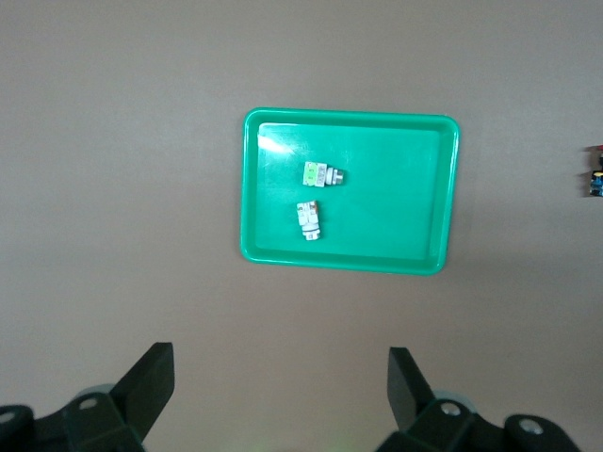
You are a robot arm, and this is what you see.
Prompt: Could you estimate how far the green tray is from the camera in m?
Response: approx. 0.604 m

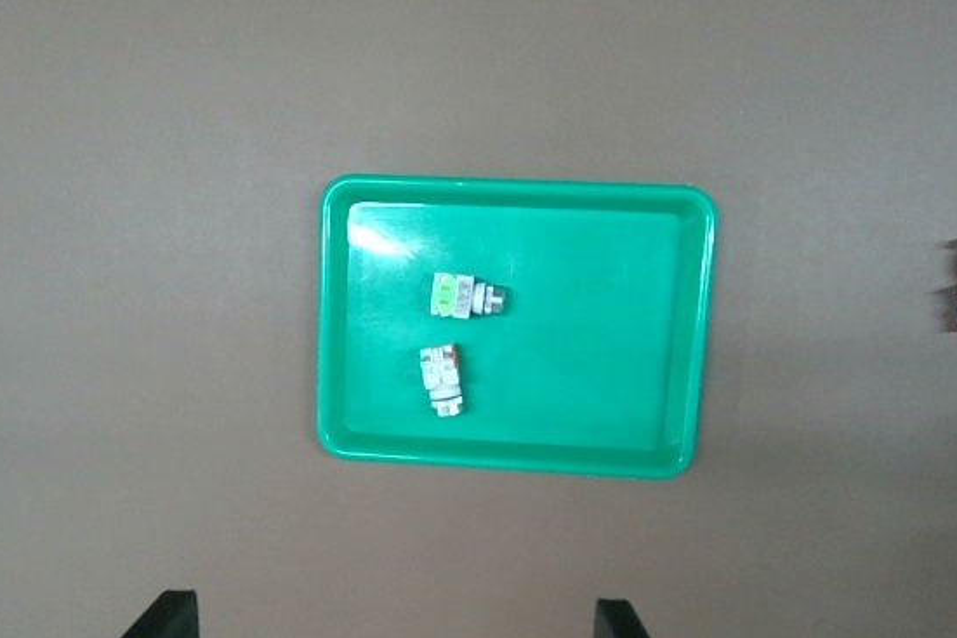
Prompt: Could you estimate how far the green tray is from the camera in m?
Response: approx. 0.609 m

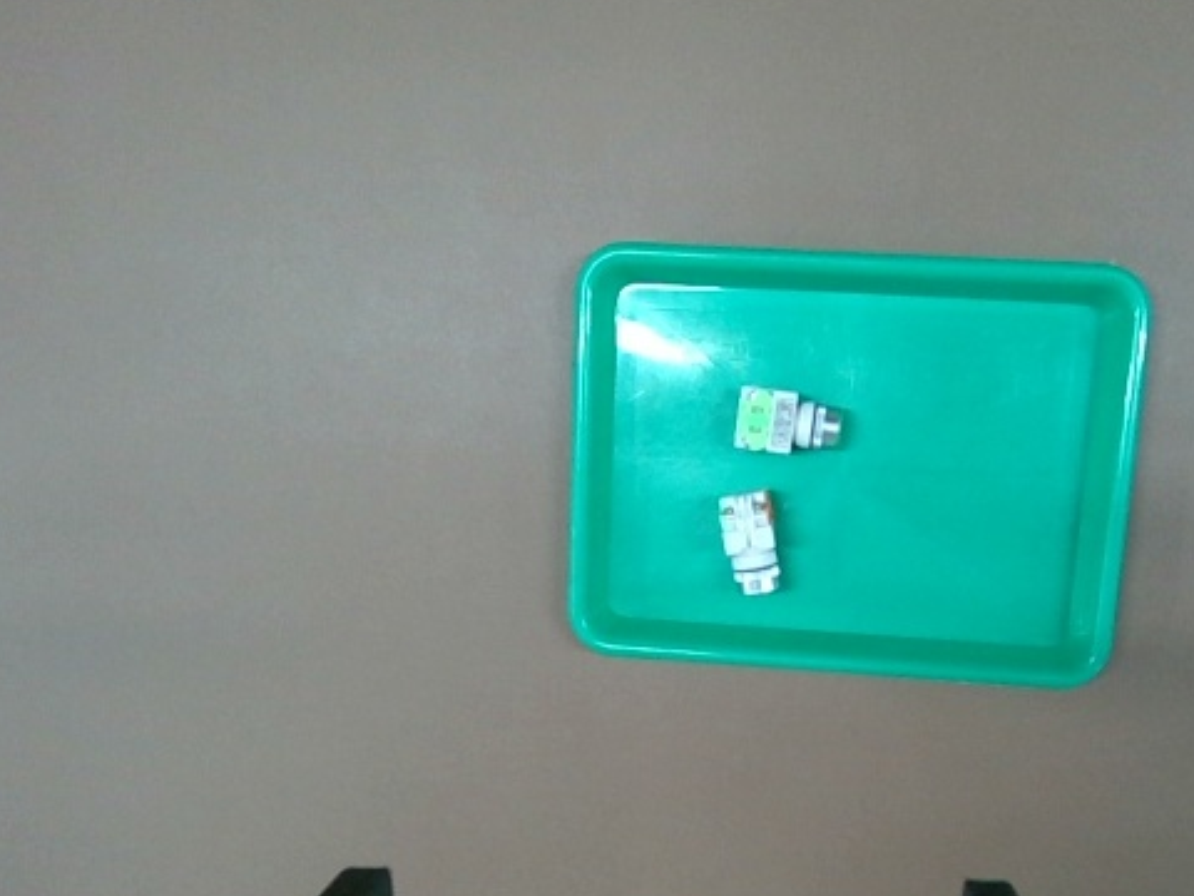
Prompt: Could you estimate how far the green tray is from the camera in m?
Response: approx. 0.600 m

